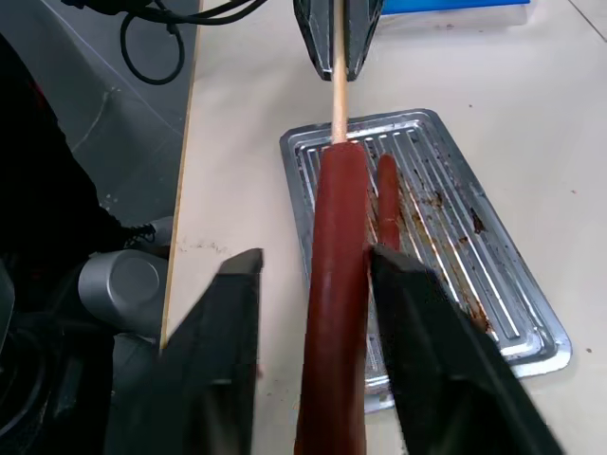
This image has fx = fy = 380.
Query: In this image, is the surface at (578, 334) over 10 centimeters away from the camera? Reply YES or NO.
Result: YES.
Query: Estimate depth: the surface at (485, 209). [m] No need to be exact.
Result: 0.26 meters.
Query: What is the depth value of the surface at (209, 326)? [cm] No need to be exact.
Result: 7 centimeters.
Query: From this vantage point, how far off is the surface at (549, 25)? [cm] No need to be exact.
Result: 36 centimeters.
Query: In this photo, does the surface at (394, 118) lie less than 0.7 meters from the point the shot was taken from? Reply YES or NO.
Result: YES.
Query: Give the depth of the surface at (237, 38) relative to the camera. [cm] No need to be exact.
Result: 41 centimeters.
